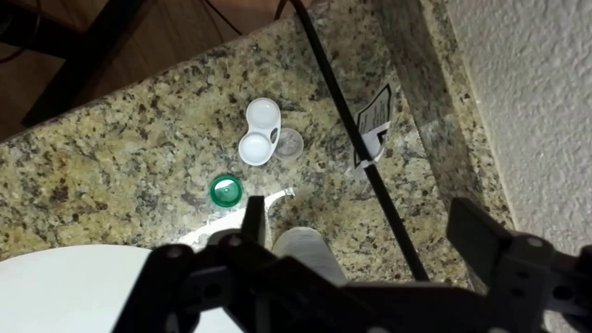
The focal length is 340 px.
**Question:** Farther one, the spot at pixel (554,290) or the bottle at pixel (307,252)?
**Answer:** The bottle at pixel (307,252)

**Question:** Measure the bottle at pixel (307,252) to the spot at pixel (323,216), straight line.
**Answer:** 7.1 centimetres

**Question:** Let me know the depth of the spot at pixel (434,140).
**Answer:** 30.5 centimetres

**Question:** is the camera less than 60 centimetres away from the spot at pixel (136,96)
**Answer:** Yes

